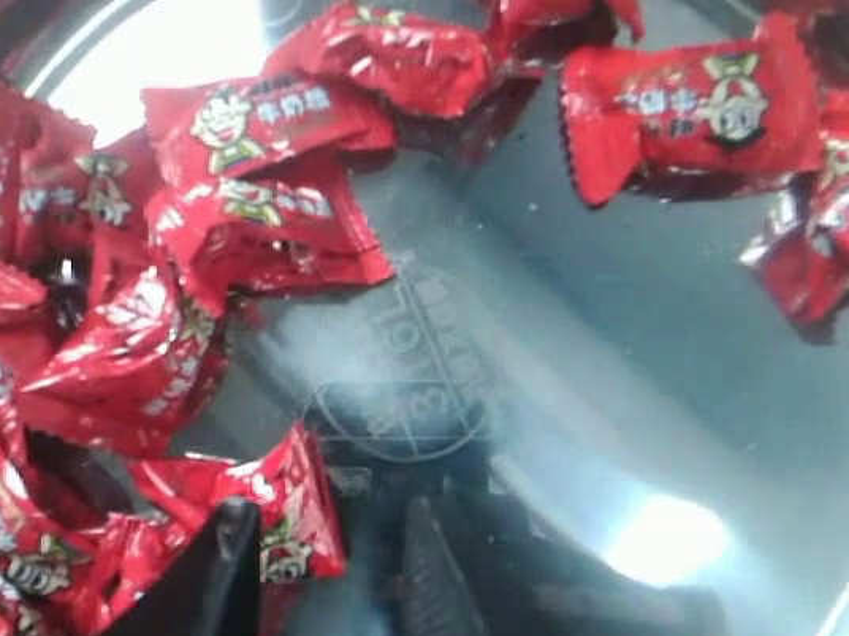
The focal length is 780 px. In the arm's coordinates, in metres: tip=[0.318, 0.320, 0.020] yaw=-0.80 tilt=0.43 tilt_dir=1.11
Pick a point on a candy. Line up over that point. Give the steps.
Candy: at (727, 109)
Where the gripper would land: (351, 528)
Gap right in the picture ≈ 0.063 m
Gap up in the picture ≈ 0.073 m
Picture right, in the arm's axes = (cos(yaw), sin(yaw)) = (cos(-0.80), sin(-0.80)) = (0.697, -0.717)
Picture up, in the arm's axes = (-sin(yaw), cos(yaw)) = (0.717, 0.697)
Move = gap right × picture right + gap up × picture up = 0.063 × (0.697, -0.717) + 0.073 × (0.717, 0.697) = (0.096, 0.006) m
Target = tip + move = (0.318, 0.320) + (0.096, 0.006) = (0.414, 0.326) m
Length of the move = √(0.096² + 0.006²) = 0.096 m
Lined up to begin with (within 0.02 m)? 0.096 ≥ 0.02, so no
